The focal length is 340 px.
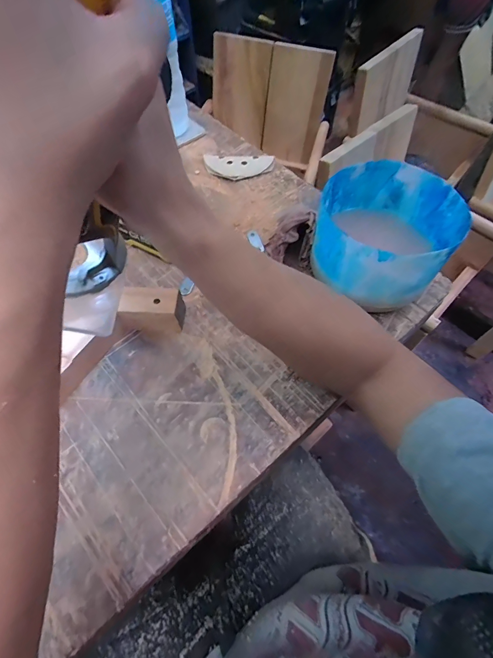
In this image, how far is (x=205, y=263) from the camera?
230 mm

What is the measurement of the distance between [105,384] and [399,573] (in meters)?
1.143

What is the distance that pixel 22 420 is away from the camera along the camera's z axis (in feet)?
0.452

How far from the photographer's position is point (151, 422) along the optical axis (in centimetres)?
36.9

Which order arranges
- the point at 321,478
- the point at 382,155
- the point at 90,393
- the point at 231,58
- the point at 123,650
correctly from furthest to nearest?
the point at 231,58
the point at 382,155
the point at 321,478
the point at 123,650
the point at 90,393

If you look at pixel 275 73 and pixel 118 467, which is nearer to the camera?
pixel 118 467

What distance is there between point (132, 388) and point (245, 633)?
0.337 metres

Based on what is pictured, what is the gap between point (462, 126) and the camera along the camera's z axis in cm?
144.1

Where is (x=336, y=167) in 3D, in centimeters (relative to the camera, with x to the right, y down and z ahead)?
(20.2, -36.3, 76.9)

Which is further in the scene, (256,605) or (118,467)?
(256,605)

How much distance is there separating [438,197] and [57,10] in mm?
408

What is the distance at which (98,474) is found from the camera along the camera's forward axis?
34.1cm

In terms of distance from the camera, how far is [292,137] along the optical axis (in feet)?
4.420

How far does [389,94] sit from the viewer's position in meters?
1.281

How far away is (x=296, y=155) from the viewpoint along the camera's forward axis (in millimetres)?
1390

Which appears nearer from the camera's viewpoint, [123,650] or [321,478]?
[123,650]

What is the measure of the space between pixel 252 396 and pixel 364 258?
190 millimetres

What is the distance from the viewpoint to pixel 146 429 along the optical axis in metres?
0.366

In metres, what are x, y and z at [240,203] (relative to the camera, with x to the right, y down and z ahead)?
(-0.010, -0.201, 0.547)

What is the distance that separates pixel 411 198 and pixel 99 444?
0.466m

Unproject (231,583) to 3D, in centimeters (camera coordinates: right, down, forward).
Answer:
(-2.3, 38.8, 52.2)

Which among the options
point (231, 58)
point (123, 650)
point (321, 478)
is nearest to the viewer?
point (123, 650)

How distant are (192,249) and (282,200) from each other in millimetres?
374
